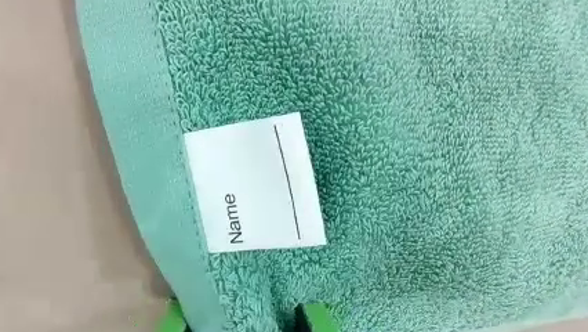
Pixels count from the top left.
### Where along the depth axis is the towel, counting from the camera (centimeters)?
12 cm

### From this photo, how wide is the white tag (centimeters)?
3 cm

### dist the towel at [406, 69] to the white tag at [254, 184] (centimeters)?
5 cm

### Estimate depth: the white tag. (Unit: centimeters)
13 cm

